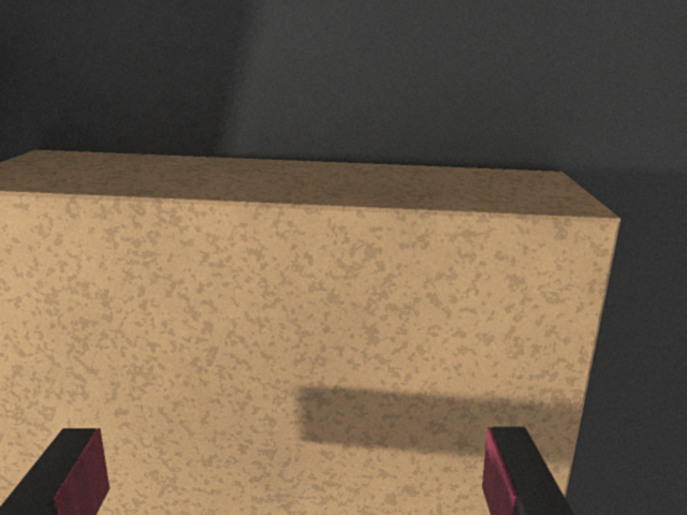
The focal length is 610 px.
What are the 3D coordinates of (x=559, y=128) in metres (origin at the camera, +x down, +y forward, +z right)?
(-0.035, 0.168, 0.059)

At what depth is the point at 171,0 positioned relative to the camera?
162mm

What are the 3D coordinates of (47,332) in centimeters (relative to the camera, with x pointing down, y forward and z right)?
(1.8, 14.6, -7.0)

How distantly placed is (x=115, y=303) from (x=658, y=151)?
0.483 ft

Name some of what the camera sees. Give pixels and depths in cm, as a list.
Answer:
- box [294,326]: 14.2 cm

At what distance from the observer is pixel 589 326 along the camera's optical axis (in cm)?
13.8

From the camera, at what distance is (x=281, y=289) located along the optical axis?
13.9cm

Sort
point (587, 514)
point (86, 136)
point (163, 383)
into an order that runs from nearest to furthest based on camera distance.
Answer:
1. point (163, 383)
2. point (86, 136)
3. point (587, 514)

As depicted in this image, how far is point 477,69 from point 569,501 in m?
0.149

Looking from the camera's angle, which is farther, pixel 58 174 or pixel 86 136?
pixel 86 136

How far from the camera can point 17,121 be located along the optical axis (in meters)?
0.176

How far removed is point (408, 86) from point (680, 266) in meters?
0.096

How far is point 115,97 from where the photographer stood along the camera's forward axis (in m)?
0.172

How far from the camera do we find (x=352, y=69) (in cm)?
16.6

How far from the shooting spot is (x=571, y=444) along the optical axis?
14.9 cm

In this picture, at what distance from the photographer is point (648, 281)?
18.2cm

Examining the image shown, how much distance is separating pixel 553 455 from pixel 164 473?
0.323ft
